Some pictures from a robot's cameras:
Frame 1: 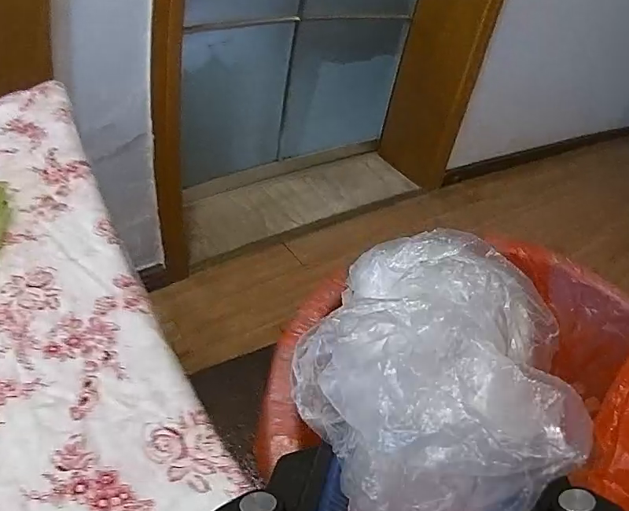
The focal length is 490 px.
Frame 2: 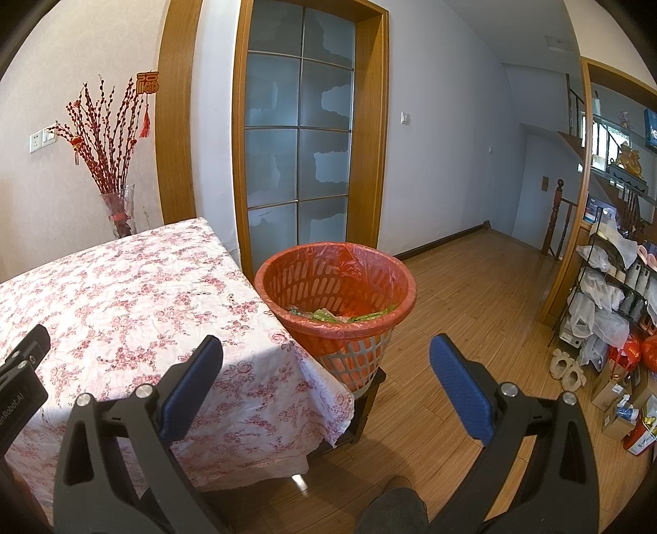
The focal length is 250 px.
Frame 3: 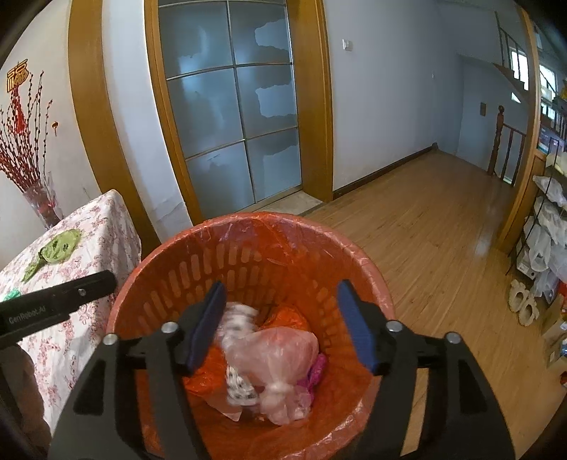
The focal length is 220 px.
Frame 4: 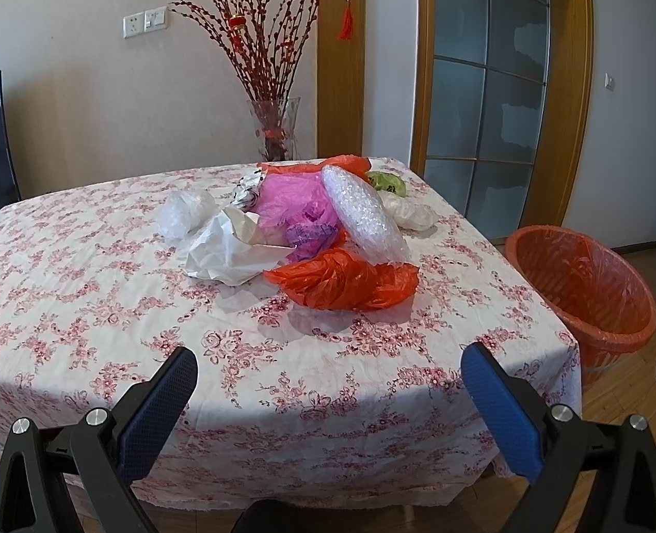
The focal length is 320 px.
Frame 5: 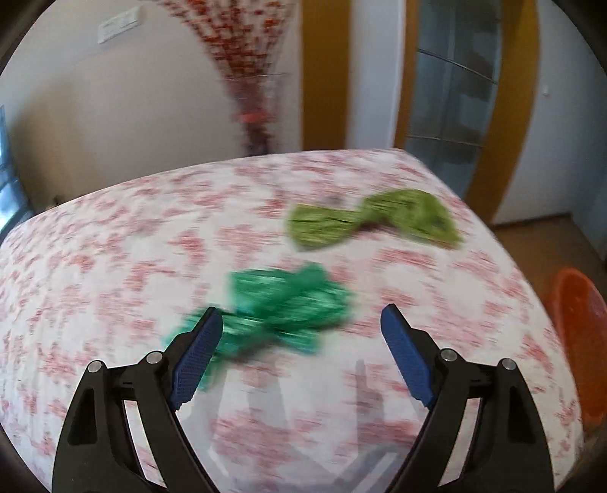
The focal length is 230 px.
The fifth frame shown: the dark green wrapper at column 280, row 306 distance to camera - 15 centimetres
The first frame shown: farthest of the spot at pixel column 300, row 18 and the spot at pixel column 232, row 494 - the spot at pixel column 300, row 18
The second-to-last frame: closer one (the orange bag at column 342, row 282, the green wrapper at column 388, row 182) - the orange bag
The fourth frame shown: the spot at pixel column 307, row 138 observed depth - 106 centimetres
